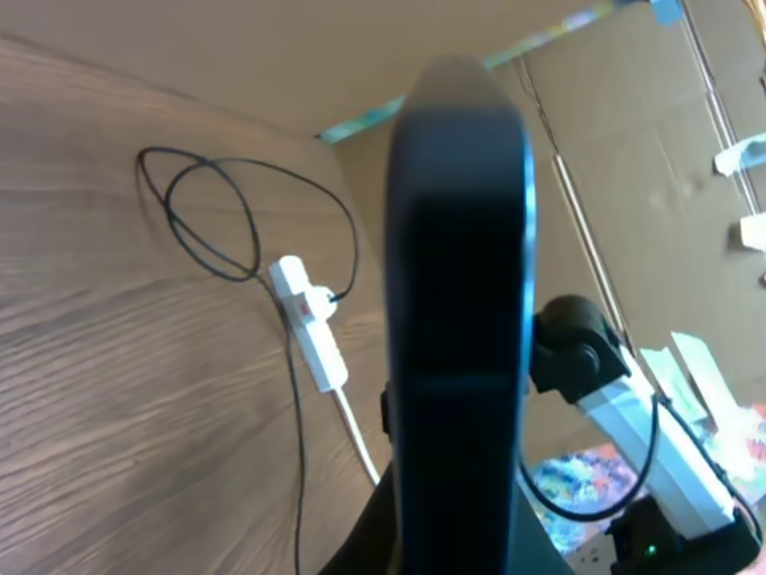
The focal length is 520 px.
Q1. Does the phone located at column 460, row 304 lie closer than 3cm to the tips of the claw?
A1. No.

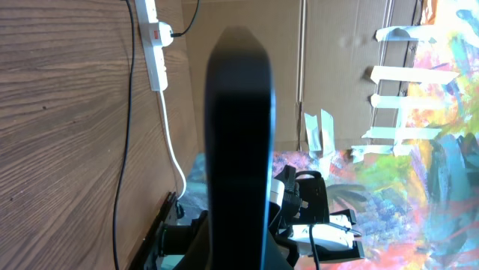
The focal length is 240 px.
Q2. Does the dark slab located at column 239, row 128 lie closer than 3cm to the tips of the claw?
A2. No.

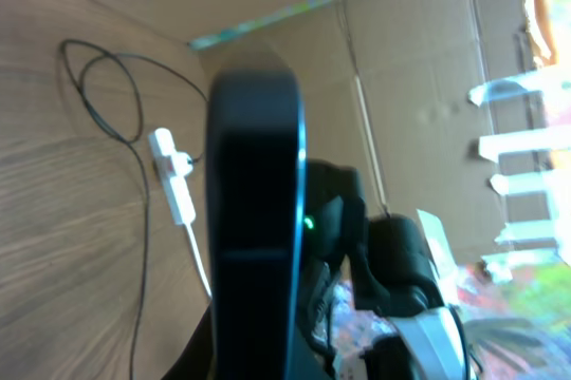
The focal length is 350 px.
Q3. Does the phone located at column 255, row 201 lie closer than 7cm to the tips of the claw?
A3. Yes.

